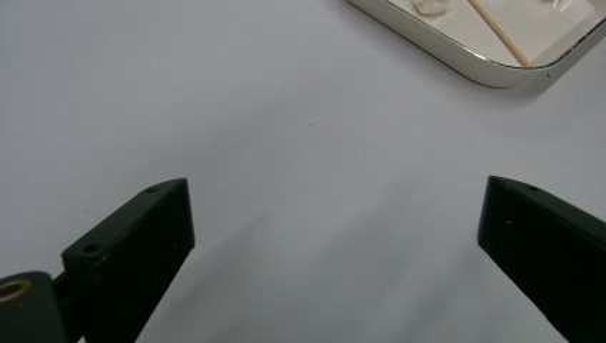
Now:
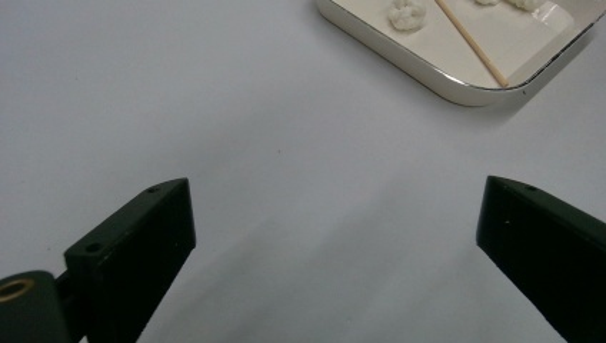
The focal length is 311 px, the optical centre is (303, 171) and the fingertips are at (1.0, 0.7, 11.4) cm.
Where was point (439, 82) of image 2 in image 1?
[464, 60]
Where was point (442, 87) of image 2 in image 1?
[467, 67]
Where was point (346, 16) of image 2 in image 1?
out of view
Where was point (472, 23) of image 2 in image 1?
[494, 11]
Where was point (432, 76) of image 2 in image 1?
[457, 54]
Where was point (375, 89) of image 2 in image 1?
[400, 68]
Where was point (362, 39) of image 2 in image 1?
[388, 21]
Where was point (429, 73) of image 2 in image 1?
[454, 51]
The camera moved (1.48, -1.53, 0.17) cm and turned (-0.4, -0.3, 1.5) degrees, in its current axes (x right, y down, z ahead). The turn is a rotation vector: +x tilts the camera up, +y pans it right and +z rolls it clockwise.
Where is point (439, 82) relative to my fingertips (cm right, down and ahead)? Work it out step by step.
Same point in image 1: (464, 60)
Lens distortion: small
Without the rotation = (464, 60) rotated by (0.4, 0.3, -1.5) degrees = (463, 53)
Disparity in y = 53 - 82 = -29 px
Pixels from centre = 53 - 171 = -118 px
Depth = (focal length * move down - pixels from centre * move ahead) / disparity = (311 * (-1.53) - (-118) * 0.17) / (-29) = (-475.83 - (-20.06)) / (-29) = -455.77 / (-29) = 15.7 cm
Right of the camera = (x - centre x) * depth / focal length = (439 - 303) * 15.7 / 311 = 6.9 cm
Down from the camera = (y - centre y) * depth / focal length = (82 - 171) * 15.7 / 311 = -4.5 cm
From the fingertips = (right, down, depth) - fingertips = (6.9, -4.5, 15.7) - (1.0, 0.7, 11.4) = (5.9, -5.2, 4.3) cm
If I closed now, would that point be between the fingertips? no
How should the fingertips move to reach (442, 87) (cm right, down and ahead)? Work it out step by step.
Same point in image 1: (467, 67)
Lens distortion: small
Without the rotation = (467, 67) rotated by (0.4, 0.3, -1.5) degrees = (467, 60)
Disparity in y = 60 - 87 = -27 px
Pixels from centre = 60 - 171 = -111 px
Depth = (focal length * move down - pixels from centre * move ahead) / disparity = (311 * (-1.53) - (-111) * 0.17) / (-27) = (-475.83 - (-18.87)) / (-27) = -456.96 / (-27) = 16.9 cm
Right of the camera = (x - centre x) * depth / focal length = (442 - 303) * 16.9 / 311 = 7.6 cm
Down from the camera = (y - centre y) * depth / focal length = (87 - 171) * 16.9 / 311 = -4.6 cm
From the fingertips = (right, down, depth) - fingertips = (7.6, -4.6, 16.9) - (1.0, 0.7, 11.4) = (6.6, -5.3, 5.5) cm
If I closed now, would that point be between the fingertips? no
